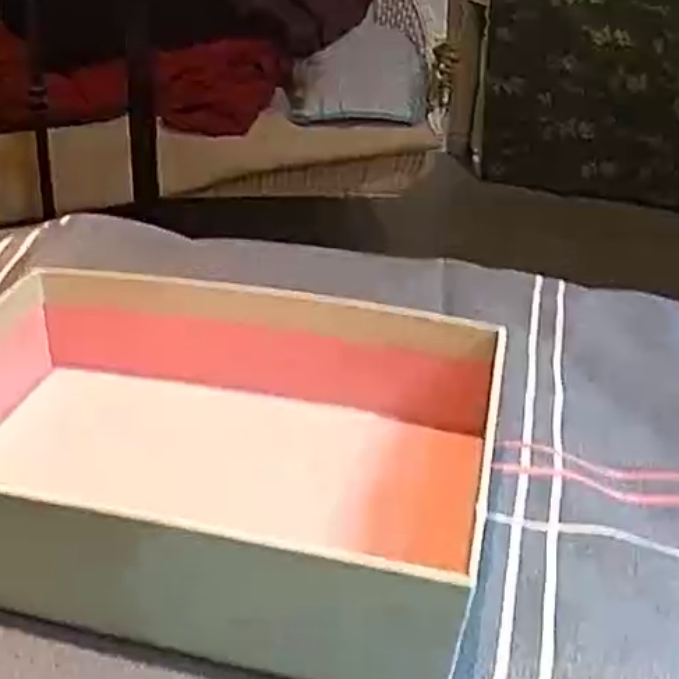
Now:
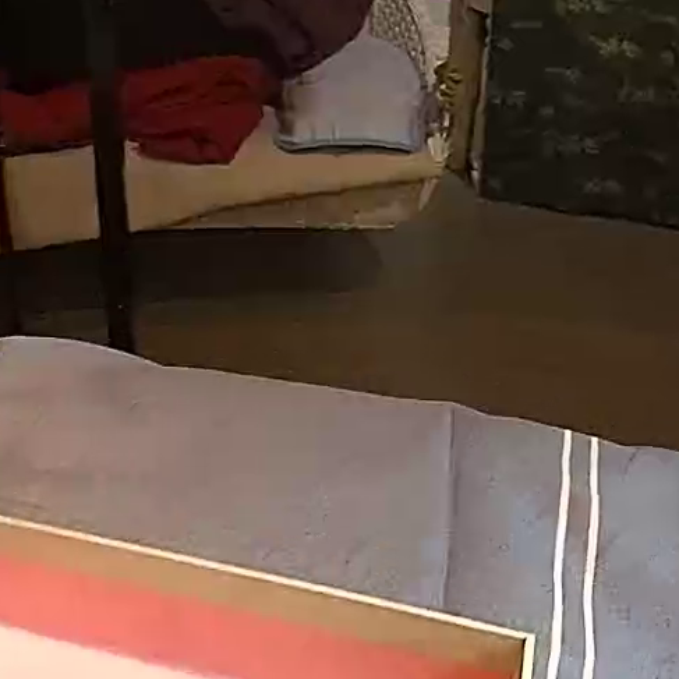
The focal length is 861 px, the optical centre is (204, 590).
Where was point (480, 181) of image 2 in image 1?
[481, 166]
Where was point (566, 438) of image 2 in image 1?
[538, 279]
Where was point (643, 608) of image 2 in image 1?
[601, 372]
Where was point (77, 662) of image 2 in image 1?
[155, 392]
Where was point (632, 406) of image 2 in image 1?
hidden
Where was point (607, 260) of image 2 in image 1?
[603, 236]
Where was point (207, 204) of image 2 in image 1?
[226, 172]
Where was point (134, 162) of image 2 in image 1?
[162, 133]
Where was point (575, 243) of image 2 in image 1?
[572, 221]
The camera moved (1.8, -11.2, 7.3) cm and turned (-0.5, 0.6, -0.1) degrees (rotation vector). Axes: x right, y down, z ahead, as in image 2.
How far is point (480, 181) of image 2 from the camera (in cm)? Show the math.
Match in image 1: (481, 166)
Lens distortion: too large to triangulate
Estimated depth ≈ 206.1 cm
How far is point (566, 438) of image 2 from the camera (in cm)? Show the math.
Match in image 1: (538, 279)
Lens distortion: too large to triangulate
Estimated depth ≈ 37.3 cm
